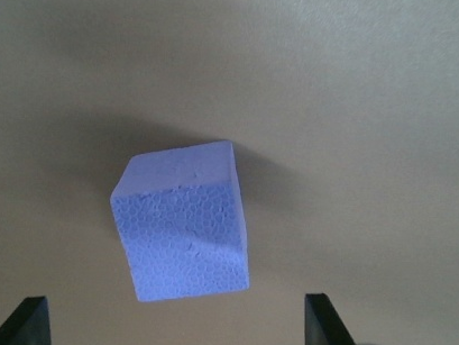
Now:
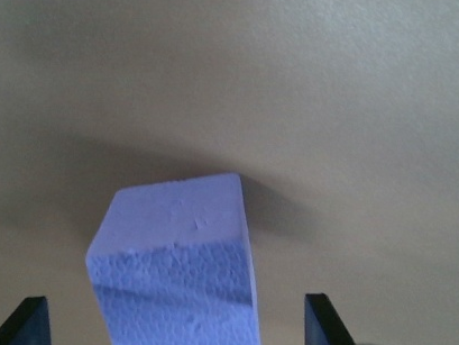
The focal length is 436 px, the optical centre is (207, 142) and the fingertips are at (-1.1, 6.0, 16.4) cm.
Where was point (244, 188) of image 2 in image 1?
[236, 153]
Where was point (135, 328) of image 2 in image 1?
[148, 255]
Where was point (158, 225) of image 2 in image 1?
[166, 175]
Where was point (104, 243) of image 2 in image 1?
[124, 187]
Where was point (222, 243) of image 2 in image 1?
[215, 184]
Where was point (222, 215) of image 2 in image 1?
[216, 167]
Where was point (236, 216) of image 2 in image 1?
[226, 167]
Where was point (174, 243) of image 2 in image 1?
[178, 186]
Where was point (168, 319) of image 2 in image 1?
[174, 247]
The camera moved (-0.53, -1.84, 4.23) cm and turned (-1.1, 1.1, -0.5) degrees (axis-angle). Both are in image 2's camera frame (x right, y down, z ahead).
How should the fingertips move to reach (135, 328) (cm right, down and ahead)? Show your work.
Same point in image 1: (148, 255)
Lens distortion: small
Corrected for the turn = (148, 255) rotated by (1.1, -1.1, 0.5) degrees = (139, 246)
Parallax in y = 246 − 328 = -82 px
Pixels from centre = 246 − 142 = 104 px
Depth = (focal length × move down − pixels from centre × move ahead) ÷ parallax = (436 × (-1.84) − 104 × 4.23) ÷ (-82) = (-802.24 − 439.92) ÷ (-82) = -1242.16 ÷ (-82) = 15.1 cm
Right of the camera = (x − centre x) × depth ÷ focal length = (135 − 207) × 15.1 ÷ 436 = -2.5 cm
Down from the camera = (y − centre y) × depth ÷ focal length = (328 − 142) × 15.1 ÷ 436 = 6.4 cm
Offset = (right, down, depth) − fingertips = (-2.5, 6.4, 15.1) − (-1.1, 6.0, 16.4) = (-1.4, 0.4, -1.3) cm
Would closing now pinch that exact spot? yes
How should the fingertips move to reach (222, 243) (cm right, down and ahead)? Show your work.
Same point in image 1: (215, 184)
Lens distortion: small
Corrected for the turn = (215, 184) rotated by (1.1, -1.1, 0.5) degrees = (206, 176)
Parallax in y = 176 − 243 = -67 px
Pixels from centre = 176 − 142 = 34 px
Depth = (focal length × move down − pixels from centre × move ahead) ÷ parallax = (436 × (-1.84) − 34 × 4.23) ÷ (-67) = (-802.24 − 143.82) ÷ (-67) = -946.06 ÷ (-67) = 14.1 cm
Right of the camera = (x − centre x) × depth ÷ focal length = (222 − 207) × 14.1 ÷ 436 = 0.5 cm
Down from the camera = (y − centre y) × depth ÷ focal length = (243 − 142) × 14.1 ÷ 436 = 3.3 cm
Offset = (right, down, depth) − fingertips = (0.5, 3.3, 14.1) − (-1.1, 6.0, 16.4) = (1.6, -2.7, -2.3) cm
Would closing now pinch that exact spot? no
